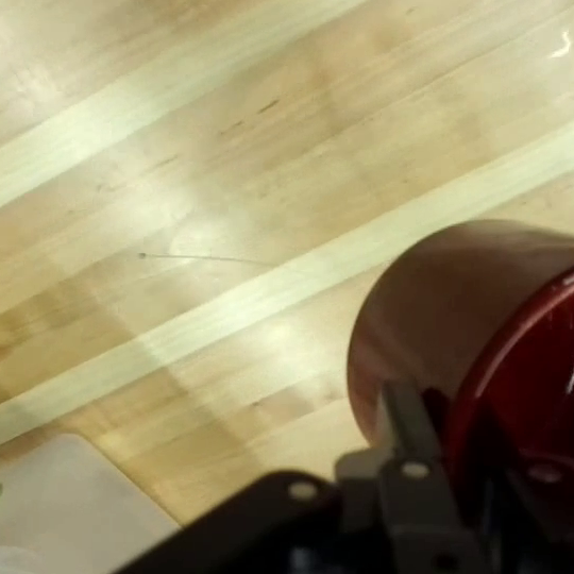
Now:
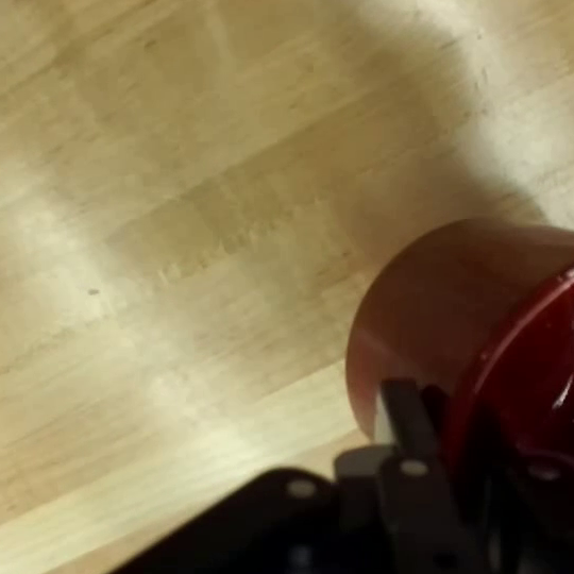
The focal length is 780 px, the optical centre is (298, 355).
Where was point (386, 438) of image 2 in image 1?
on the gripper
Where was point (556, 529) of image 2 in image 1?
on the gripper
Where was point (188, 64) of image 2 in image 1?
out of view
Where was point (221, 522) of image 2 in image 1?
on the gripper
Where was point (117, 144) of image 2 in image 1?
out of view
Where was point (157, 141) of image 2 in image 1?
out of view
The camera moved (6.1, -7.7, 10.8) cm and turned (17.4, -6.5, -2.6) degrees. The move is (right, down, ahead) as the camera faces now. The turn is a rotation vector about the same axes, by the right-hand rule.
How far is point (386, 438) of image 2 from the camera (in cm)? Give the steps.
In image 1: it moves with the camera, so can't triangulate
Estimated depth ≈ 14.6 cm
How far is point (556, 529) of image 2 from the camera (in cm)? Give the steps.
In image 1: it moves with the camera, so can't triangulate
Estimated depth ≈ 11.3 cm
